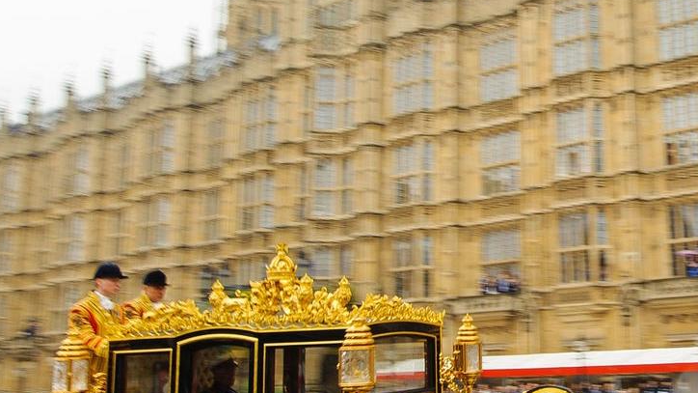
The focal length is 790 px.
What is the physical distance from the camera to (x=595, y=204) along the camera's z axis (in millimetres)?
25252

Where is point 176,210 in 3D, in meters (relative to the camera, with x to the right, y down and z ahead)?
(-8.13, 0.77, 38.89)

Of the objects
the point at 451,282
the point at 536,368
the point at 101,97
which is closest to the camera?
the point at 536,368

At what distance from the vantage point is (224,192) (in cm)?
3700

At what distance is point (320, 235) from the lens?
32045 millimetres

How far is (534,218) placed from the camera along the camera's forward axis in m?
26.6

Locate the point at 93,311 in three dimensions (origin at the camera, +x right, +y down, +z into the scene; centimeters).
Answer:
(-209, 95, 666)

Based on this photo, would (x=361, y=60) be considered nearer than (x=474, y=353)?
No

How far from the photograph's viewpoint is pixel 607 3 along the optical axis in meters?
26.6

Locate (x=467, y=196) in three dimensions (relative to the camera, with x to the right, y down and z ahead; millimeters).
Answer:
(4352, 20, 28863)

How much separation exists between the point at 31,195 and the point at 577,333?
34105mm

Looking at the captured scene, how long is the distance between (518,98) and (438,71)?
3698 mm

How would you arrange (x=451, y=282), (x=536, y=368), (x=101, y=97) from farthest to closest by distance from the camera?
(x=101, y=97) → (x=451, y=282) → (x=536, y=368)

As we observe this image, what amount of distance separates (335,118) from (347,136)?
47.4 inches

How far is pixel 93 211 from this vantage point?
42.9 metres

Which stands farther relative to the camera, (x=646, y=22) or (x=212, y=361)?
(x=646, y=22)

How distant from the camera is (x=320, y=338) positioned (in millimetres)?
5583

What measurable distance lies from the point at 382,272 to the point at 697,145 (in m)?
12.1

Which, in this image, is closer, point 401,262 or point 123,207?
point 401,262

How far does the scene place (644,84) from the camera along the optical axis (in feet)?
83.8

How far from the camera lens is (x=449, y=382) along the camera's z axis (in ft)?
21.4

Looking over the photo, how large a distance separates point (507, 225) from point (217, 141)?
1643 cm

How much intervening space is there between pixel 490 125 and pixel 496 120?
0.30 meters
